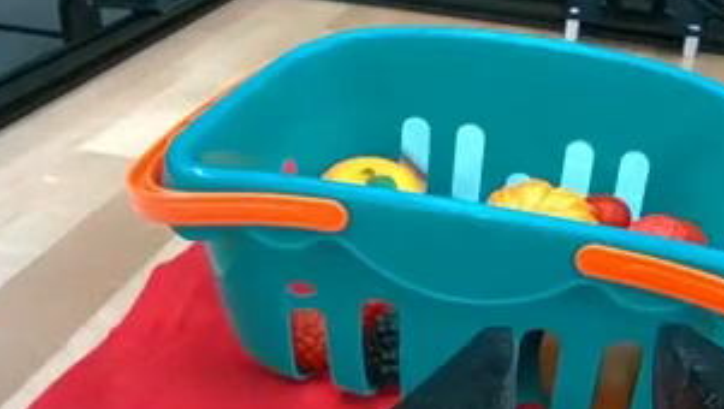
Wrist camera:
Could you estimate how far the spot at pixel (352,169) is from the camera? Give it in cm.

35.4 centimeters.

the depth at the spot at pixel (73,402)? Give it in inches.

The spot at pixel (73,402) sits about 11.9 inches away.

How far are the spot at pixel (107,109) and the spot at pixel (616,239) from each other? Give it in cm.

Around 40.5 centimeters.

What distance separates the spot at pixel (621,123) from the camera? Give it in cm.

Maybe 34.9 centimeters.

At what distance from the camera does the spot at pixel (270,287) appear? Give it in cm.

Maybe 27.2 centimeters.

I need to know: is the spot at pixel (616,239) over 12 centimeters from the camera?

yes

